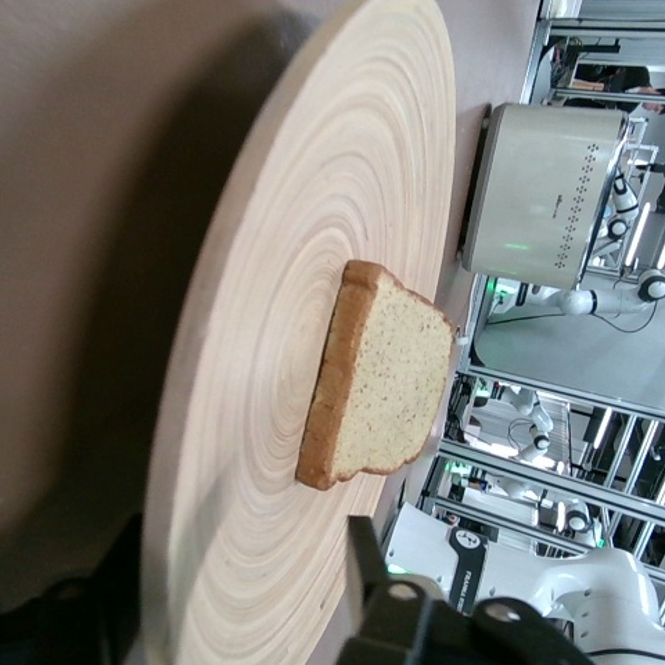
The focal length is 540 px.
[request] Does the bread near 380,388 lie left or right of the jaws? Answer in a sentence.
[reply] Aligning the TCP with the bread near 380,388 requires a shift to the right.
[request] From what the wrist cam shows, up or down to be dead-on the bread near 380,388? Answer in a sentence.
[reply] In the wrist camera image, pointing straight at the bread near 380,388 requires the gripper to move up.
